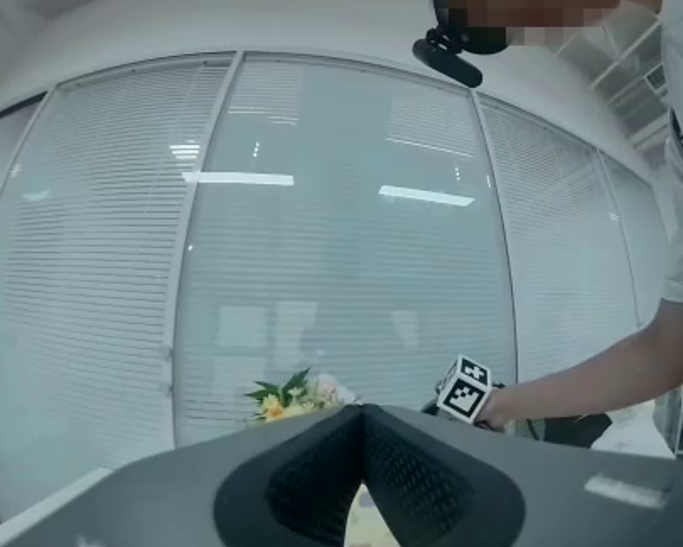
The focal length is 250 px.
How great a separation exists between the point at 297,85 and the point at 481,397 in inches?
45.10

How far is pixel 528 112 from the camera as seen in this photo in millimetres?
1049

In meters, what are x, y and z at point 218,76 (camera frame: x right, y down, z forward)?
(-0.507, -0.786, 0.839)

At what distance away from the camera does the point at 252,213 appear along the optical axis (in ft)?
2.418

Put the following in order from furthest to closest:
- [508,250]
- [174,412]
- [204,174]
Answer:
[508,250] → [204,174] → [174,412]

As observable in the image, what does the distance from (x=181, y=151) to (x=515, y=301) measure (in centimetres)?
127.1

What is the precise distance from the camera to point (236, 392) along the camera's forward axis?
0.626 meters

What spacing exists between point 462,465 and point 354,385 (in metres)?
0.672

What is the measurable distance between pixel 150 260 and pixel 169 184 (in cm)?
24.7

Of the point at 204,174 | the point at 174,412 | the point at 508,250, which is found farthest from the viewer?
the point at 508,250

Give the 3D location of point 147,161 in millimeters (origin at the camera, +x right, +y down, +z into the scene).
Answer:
(-659, -378, 723)

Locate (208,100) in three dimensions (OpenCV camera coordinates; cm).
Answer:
(-50.8, -64.5, 80.6)

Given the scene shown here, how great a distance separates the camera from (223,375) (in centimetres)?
63.0

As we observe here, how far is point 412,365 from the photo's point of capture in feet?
2.318

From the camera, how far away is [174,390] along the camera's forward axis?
59.6 centimetres

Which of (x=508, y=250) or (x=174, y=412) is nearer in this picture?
(x=174, y=412)

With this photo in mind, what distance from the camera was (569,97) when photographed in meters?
1.243

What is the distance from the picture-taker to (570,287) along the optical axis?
2.806ft

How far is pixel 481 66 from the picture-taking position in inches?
43.30

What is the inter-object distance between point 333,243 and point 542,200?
97.7cm

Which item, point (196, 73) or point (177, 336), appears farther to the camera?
point (196, 73)

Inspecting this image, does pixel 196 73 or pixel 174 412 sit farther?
pixel 196 73

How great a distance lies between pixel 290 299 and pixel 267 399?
0.956 feet
